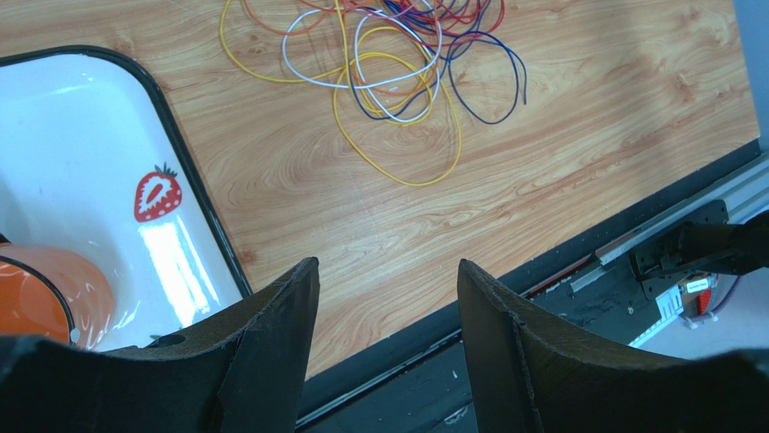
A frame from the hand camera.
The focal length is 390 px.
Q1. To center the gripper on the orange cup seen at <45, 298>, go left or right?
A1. Left

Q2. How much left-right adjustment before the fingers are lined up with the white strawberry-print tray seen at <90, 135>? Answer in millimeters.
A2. 209 mm to the left

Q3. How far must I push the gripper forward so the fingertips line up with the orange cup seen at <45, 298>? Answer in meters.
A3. 0.010 m

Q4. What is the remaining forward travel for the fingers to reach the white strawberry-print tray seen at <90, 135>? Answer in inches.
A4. 5.3 in

